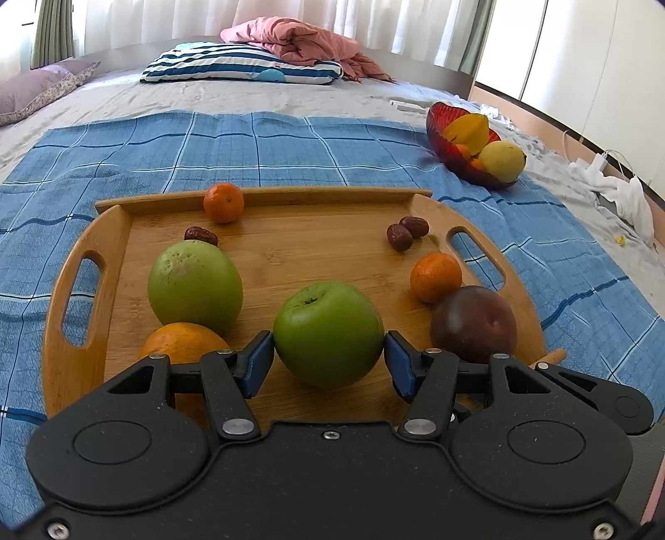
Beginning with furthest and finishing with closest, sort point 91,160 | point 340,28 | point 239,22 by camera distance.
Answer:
point 340,28 → point 239,22 → point 91,160

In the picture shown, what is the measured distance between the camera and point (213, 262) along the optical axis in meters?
0.166

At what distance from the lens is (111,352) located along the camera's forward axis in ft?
0.516

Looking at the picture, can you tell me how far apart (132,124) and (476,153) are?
24.30 inches

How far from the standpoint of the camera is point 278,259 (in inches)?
9.89

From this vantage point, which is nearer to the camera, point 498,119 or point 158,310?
point 158,310

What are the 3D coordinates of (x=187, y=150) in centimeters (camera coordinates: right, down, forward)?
(-20.0, -15.5, 37.7)

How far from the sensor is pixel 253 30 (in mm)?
865

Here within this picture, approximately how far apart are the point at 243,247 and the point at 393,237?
0.438 ft

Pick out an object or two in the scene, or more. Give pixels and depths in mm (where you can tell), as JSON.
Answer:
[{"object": "dark purple fruit", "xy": [473, 324], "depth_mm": 178}, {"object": "blue checked blanket", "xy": [290, 141], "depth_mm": 451}, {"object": "red bowl", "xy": [440, 137], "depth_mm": 486}, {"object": "small mandarin", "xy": [223, 202], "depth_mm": 255}, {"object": "dried date", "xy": [200, 235]}, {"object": "green apple", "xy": [328, 332], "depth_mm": 127}]

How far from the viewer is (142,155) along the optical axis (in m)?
0.351

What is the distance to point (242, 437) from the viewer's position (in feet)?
0.184

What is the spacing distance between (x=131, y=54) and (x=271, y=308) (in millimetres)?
1614

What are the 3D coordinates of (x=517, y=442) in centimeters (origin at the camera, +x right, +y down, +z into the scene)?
(3.9, 3.8, 4.8)

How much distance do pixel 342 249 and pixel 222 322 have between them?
136mm

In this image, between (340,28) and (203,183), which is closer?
(203,183)

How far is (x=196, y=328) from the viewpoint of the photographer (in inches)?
5.44

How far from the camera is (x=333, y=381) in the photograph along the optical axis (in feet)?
0.439
